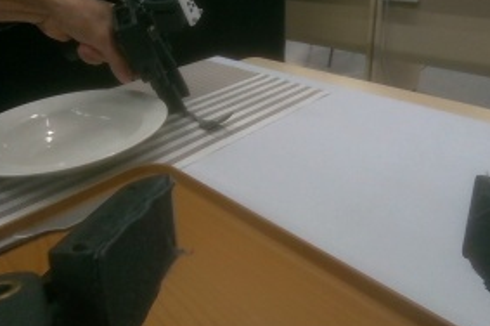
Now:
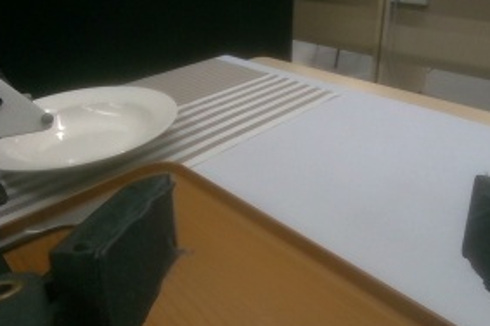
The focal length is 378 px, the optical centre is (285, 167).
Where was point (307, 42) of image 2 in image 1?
[300, 42]
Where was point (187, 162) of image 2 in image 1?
[178, 163]
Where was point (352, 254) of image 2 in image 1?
[345, 251]
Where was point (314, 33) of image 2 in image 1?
[306, 33]
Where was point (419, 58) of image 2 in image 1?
[412, 55]
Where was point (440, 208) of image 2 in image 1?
[434, 204]
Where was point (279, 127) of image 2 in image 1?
[271, 126]
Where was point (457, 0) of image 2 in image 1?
out of view
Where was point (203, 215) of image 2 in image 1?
[194, 217]
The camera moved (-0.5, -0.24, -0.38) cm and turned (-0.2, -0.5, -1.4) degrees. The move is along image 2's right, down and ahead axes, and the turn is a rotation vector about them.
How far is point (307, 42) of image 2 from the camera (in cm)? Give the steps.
In image 1: (300, 42)
Lens distortion: small
With the camera's turn undone = (300, 42) rotated by (0.2, 0.5, 1.4) degrees = (306, 41)
Parallax in x = 306 − 307 = -1 px, too small to triangulate
Estimated depth ≈ 169.8 cm
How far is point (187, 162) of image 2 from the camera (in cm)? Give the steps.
In image 1: (178, 163)
Lens distortion: small
With the camera's turn undone = (178, 163) rotated by (0.2, 0.5, 1.4) degrees = (182, 159)
Parallax in x = 182 − 187 = -5 px, too small to triangulate
Estimated depth ≈ 40.2 cm
